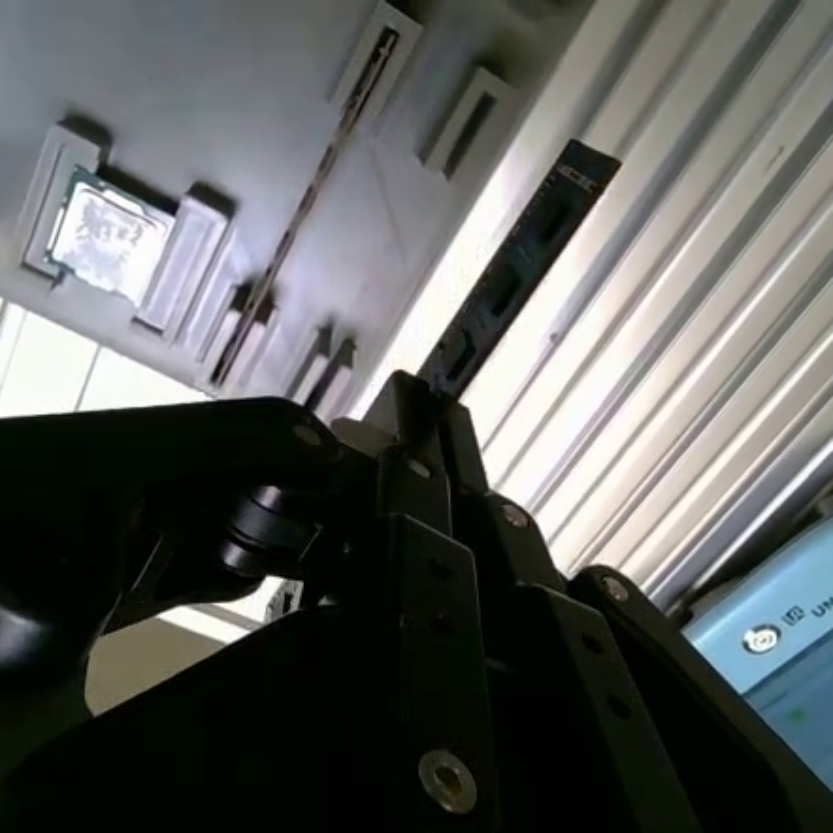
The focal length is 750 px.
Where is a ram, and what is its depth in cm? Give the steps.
Location: (522, 255)
Edge pixels: (437, 392), (595, 151)
Apparent size = sqrt((595 - 437)^2 + (392 - 151)^2) = 288 px
True size ≈ 5.4 cm
Depth = focal length * true size / apparent size = 750 * 5.4 / 288 = 14.1 cm
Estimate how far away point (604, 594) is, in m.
0.113
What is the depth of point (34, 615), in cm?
6.6
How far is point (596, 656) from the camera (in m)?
0.088
